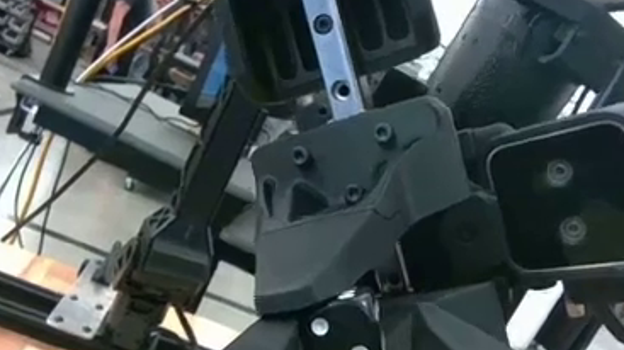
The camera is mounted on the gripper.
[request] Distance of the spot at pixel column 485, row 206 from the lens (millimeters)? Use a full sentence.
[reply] The distance from the camera to the spot at pixel column 485, row 206 is 171 mm.
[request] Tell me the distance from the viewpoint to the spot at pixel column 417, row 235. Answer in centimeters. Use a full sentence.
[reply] The range from the camera to the spot at pixel column 417, row 235 is 17.1 cm.
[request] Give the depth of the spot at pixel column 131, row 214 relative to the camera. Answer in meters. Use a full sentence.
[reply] The depth of the spot at pixel column 131, row 214 is 3.327 m.
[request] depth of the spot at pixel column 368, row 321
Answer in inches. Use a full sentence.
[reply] The z-distance from the camera to the spot at pixel column 368, row 321 is 3.8 in.
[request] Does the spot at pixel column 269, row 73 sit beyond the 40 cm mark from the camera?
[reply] nope
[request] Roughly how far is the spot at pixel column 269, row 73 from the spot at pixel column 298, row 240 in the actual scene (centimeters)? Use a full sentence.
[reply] Going straight from the spot at pixel column 269, row 73 to the spot at pixel column 298, row 240 covers 7.9 cm.
